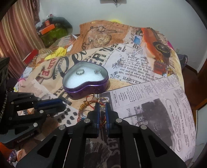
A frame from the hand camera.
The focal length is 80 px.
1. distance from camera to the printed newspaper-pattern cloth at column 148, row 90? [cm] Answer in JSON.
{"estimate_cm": 16.4}
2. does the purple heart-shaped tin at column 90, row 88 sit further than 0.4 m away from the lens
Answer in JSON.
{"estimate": false}
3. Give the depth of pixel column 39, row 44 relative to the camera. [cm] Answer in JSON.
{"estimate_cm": 118.6}
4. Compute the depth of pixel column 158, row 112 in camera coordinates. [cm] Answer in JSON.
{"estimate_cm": 12.5}
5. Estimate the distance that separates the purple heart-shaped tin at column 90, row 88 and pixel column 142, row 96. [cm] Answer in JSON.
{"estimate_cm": 11.3}
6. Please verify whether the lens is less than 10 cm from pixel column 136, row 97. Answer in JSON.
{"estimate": false}
